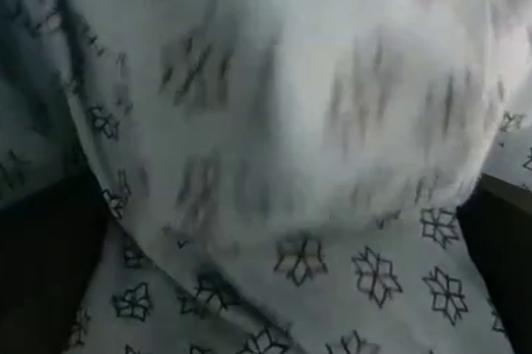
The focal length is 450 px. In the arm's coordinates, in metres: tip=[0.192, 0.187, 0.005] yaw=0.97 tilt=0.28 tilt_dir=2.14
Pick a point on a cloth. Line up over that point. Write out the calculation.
Cloth: pixel (177, 21)
Going straight down, the gripper lands at: (283, 190)
Error right in the image ≈ -0.024 m
Error up in the image ≈ 0.037 m
Image right, in the arm's axes = (cos(yaw), sin(yaw)) = (cos(0.97), sin(0.97)) = (0.565, 0.825)
Image up, in the arm's axes = (-sin(yaw), cos(yaw)) = (-0.825, 0.565)
Move = error right · image right + error up · image up = -0.024 · (0.565, 0.825) + 0.037 · (-0.825, 0.565) = (-0.044, 0.001) m
New position = tip + move = (0.192, 0.187) + (-0.044, 0.001) = (0.148, 0.188) m
Distance to move = √((-0.044)² + 0.001²) = 0.044 m
Lined up already (within 0.02 m)? 0.044 ≥ 0.02, so no
